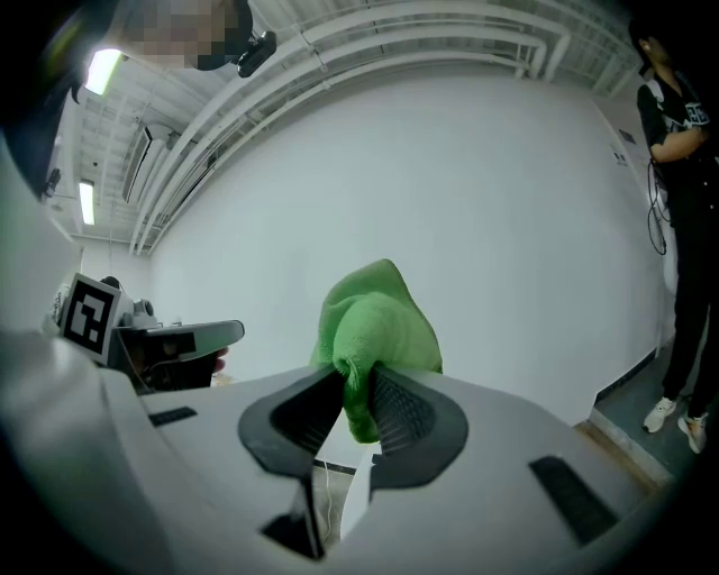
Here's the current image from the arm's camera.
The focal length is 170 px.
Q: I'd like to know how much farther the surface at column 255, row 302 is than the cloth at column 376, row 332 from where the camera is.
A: Along the optical axis, the surface at column 255, row 302 is offset behind the cloth at column 376, row 332 by 0.878 m.
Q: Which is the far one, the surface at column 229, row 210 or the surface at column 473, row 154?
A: Of the surface at column 229, row 210 and the surface at column 473, row 154, the one with the larger depth is the surface at column 229, row 210.
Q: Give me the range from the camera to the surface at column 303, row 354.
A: From where the picture was taken, the surface at column 303, row 354 is about 0.856 m away.
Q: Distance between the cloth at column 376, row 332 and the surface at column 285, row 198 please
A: The estimated distance from the surface at column 285, row 198 to the cloth at column 376, row 332 is 1.093 m.
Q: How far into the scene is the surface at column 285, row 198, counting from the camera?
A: The picture puts the surface at column 285, row 198 at a depth of 0.930 m.
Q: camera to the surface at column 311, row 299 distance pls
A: The z-distance from the camera to the surface at column 311, row 299 is 0.843 m.
